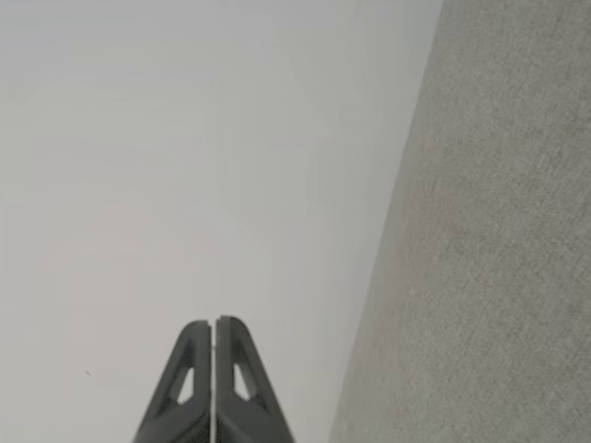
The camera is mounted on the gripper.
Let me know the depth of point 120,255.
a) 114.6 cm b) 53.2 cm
b)
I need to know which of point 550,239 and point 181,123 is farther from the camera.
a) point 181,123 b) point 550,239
a)
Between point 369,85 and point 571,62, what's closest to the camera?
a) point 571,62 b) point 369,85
a)
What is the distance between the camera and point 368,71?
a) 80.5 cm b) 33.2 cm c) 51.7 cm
c)
